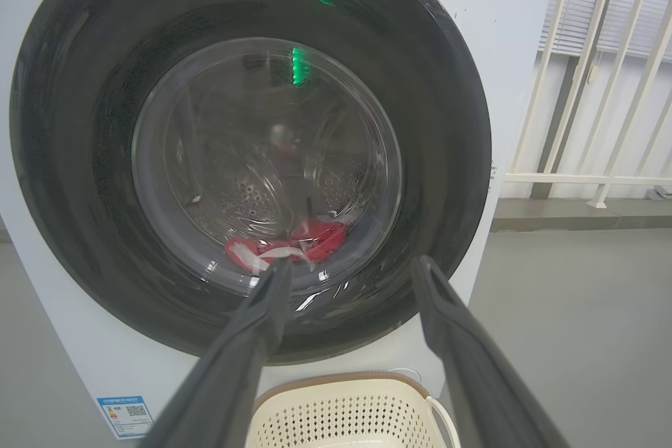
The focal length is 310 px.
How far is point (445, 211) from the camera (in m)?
0.361
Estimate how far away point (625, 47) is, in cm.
125.5
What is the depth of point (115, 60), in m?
0.252
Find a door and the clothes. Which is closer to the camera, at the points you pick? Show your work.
Door: pixel (451, 153), depth ≈ 33.0 cm
Clothes: pixel (302, 241), depth ≈ 48.1 cm
Compare the depths: 33.0 < 48.1
Closer to the camera: door
